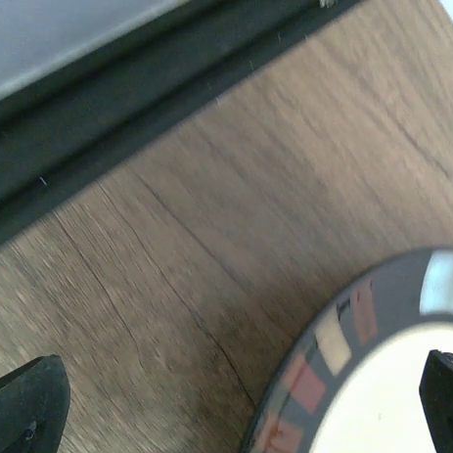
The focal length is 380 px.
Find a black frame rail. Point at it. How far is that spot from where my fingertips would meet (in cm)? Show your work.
Where the fingertips would meet: pixel (245, 377), depth ≈ 9.5 cm
Black frame rail: pixel (72, 88), depth ≈ 15.4 cm
Forward = object depth - fingertip depth = 15.4 - 9.5 = 5.9 cm
Right of the fingertips ≈ -7.0 cm
Down from the fingertips ≈ -9.5 cm
Distance = sqrt(forward^2 + right^2 + down^2) = sqrt(5.9^2 + (-7.0)^2 + (-9.5)^2) = 13.2 cm
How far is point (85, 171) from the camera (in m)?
0.15
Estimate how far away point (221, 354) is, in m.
0.16
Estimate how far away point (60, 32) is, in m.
0.15
